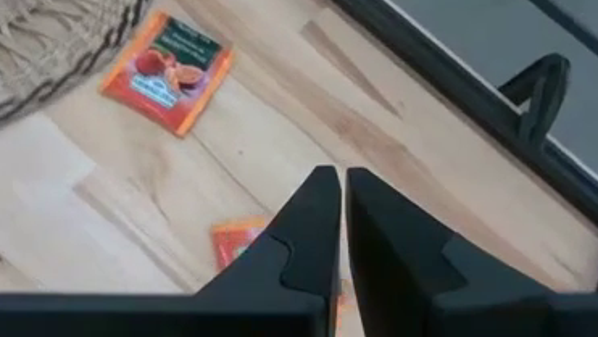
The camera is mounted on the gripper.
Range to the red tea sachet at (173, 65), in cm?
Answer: 36.4
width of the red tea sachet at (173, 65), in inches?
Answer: 2.6
